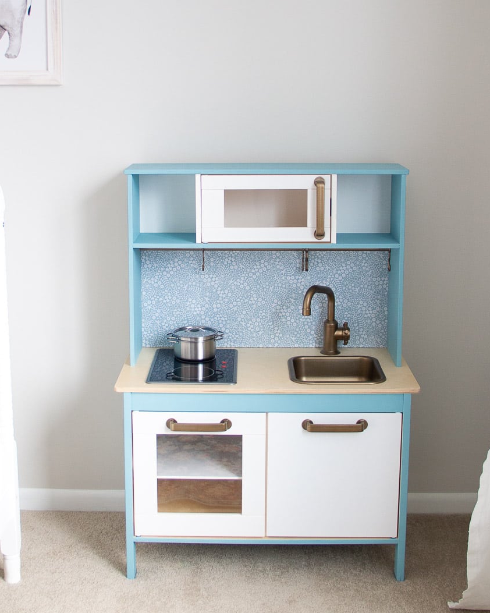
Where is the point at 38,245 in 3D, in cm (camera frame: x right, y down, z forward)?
(-69, -21, 285)

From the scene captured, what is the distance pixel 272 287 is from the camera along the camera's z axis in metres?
2.83

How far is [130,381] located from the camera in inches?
98.6

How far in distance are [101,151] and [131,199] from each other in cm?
33

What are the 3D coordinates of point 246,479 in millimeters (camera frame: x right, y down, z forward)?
(4, 511, 2518)

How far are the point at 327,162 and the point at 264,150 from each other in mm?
211

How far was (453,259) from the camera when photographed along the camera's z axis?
2.83m

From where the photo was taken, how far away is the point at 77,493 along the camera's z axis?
3.02 m

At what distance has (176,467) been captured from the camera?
2516mm

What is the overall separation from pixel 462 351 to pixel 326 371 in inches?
19.3

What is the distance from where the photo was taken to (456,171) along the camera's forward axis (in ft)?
9.11

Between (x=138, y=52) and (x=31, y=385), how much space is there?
1.18 metres

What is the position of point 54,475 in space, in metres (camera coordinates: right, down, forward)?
(-0.67, 0.60, 3.02)

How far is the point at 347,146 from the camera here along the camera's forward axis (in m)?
2.77

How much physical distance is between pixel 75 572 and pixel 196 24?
1.75 m

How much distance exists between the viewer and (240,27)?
270 cm

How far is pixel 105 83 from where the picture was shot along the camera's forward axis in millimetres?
2740

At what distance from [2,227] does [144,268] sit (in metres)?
0.54
